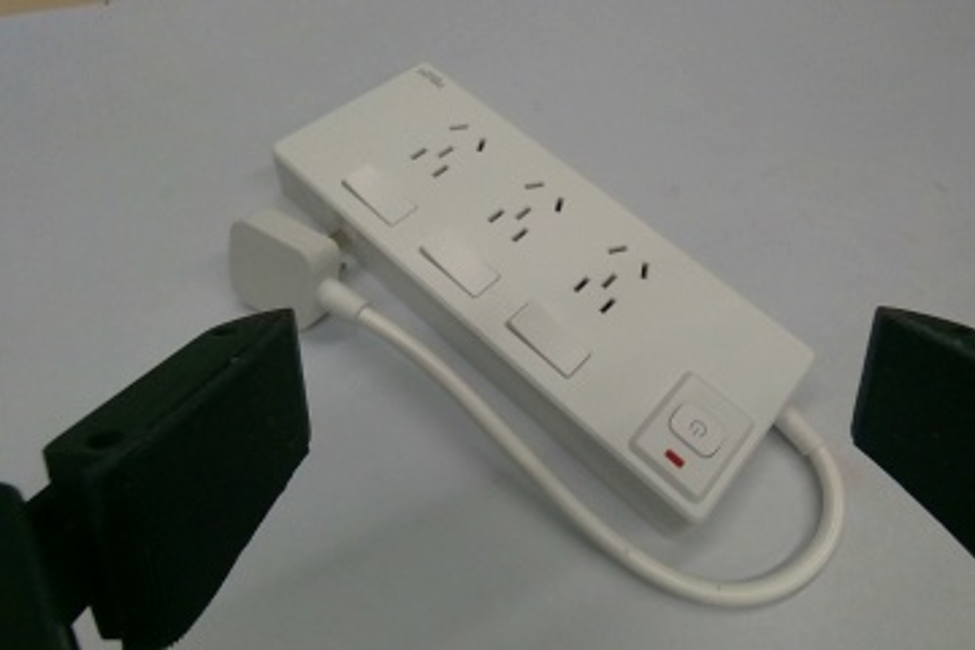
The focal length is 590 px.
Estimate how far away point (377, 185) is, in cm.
22.8
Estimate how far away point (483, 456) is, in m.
0.207
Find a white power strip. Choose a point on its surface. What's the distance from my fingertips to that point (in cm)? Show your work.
Where the fingertips would meet: at (592, 364), depth ≈ 11.4 cm
White power strip: at (640, 358), depth ≈ 20.6 cm
Forward = object depth - fingertip depth = 20.6 - 11.4 = 9.2 cm
Right of the fingertips ≈ 2.5 cm
Down from the fingertips ≈ 0.4 cm
Distance = sqrt(forward^2 + right^2 + down^2) = sqrt(9.2^2 + 2.5^2 + 0.4^2) = 9.5 cm
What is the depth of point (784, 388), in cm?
20.7
